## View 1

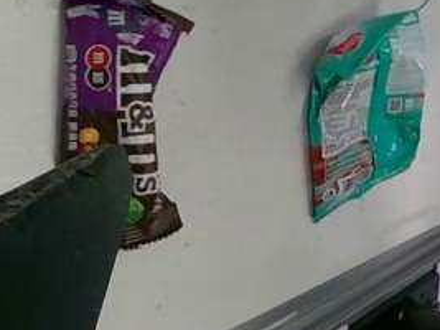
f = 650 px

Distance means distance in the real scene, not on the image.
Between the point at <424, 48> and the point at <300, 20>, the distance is 117 mm.
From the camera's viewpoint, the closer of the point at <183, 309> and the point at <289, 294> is the point at <183, 309>.
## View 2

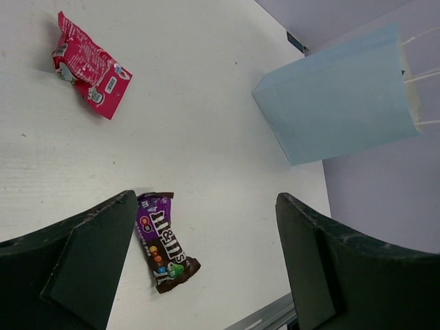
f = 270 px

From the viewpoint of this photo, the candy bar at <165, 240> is 324 mm away.
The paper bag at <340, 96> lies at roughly 501 mm from the camera.
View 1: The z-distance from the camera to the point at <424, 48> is 494 mm.
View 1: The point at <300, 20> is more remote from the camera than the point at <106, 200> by 303 mm.
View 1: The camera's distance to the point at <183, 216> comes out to 396 mm.
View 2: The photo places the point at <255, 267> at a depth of 490 mm.
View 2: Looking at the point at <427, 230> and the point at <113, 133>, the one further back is the point at <427, 230>.
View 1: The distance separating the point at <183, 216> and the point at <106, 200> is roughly 254 mm.
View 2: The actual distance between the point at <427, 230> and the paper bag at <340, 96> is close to 474 mm.
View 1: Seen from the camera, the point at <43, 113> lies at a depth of 309 mm.
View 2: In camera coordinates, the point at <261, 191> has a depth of 547 mm.
